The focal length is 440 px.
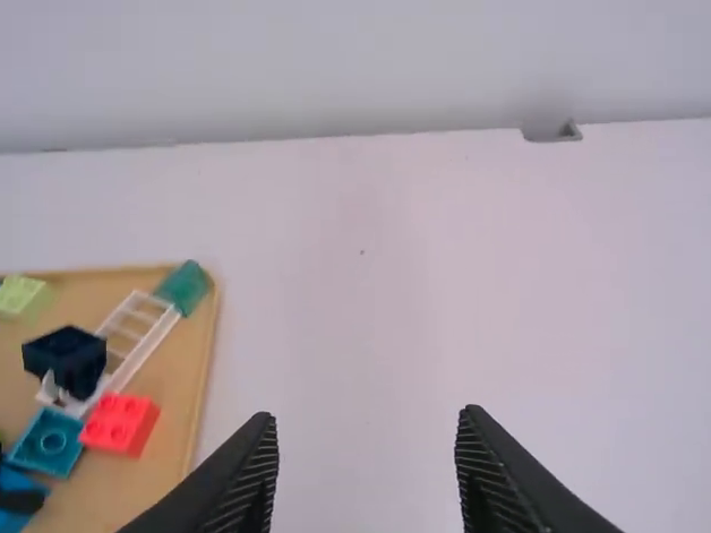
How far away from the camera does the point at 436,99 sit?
1.655ft

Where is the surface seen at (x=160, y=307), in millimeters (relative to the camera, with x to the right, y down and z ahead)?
(-148, 31, 337)

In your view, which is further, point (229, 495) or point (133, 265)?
point (133, 265)

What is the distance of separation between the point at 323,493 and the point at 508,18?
18.10 inches

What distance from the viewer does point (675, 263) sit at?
0.371m

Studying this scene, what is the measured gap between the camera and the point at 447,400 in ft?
0.980

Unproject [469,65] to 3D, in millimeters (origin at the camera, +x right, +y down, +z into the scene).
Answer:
(123, -218, 476)

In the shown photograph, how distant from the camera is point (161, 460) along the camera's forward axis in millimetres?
276

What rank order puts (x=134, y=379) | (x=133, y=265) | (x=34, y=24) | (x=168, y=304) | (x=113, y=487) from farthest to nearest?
(x=34, y=24) > (x=133, y=265) > (x=168, y=304) > (x=134, y=379) > (x=113, y=487)

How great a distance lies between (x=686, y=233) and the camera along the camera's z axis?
1.289 ft

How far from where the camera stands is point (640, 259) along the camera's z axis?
374 millimetres

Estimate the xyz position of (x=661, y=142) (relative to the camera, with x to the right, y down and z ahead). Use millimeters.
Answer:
(344, -140, 486)

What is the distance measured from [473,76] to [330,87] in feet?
0.522

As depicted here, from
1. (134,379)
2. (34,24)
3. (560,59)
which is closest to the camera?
(134,379)

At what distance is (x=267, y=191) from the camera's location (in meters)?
0.446

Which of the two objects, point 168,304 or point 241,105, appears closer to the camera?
point 168,304

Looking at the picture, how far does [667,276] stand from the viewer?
1.185 ft

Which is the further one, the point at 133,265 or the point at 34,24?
the point at 34,24

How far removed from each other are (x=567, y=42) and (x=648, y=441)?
39.8 centimetres

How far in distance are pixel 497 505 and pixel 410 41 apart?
1.549 ft

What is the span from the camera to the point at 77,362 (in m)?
0.270

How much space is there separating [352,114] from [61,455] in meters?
0.419

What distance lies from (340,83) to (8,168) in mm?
370
